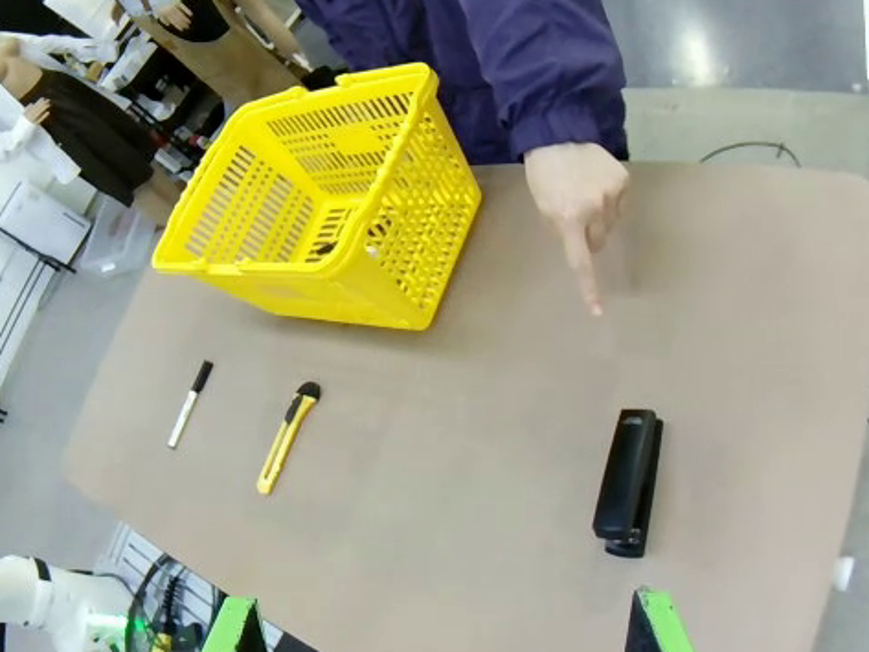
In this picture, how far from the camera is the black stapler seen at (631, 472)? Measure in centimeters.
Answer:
50.3 centimeters
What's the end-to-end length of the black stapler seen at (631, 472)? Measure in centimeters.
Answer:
12.0 centimeters
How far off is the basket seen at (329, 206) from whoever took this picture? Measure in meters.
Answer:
0.909 meters
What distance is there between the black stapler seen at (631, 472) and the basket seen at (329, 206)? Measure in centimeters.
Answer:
60.7 centimeters
